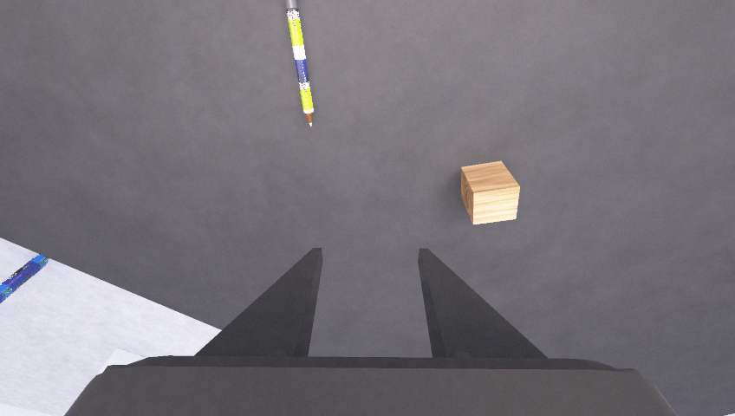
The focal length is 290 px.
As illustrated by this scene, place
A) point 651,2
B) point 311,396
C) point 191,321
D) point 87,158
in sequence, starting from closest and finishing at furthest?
point 311,396 < point 651,2 < point 87,158 < point 191,321

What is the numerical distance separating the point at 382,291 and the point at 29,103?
17.05 inches

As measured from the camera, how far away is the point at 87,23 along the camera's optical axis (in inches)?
9.26

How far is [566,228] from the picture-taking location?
35.2cm

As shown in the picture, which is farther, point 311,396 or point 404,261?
point 404,261

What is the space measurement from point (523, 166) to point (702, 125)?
0.159 metres

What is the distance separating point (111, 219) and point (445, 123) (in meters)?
0.406

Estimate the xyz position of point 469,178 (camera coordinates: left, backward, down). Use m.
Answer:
(-0.099, -0.286, -0.028)

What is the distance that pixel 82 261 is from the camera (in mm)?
404

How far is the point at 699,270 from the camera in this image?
0.391m

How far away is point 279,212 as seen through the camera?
346mm

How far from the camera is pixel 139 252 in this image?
39.1 centimetres

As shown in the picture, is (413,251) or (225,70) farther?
(413,251)

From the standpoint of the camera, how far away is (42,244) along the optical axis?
15.21 inches

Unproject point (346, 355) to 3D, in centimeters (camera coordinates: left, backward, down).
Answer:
(3.9, -54.5, 27.4)

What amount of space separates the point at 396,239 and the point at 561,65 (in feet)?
0.778

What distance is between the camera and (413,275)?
408 millimetres

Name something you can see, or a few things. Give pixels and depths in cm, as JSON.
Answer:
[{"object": "block", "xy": [489, 192], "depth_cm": 26.6}, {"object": "pencil", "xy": [300, 57], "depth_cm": 23.9}]
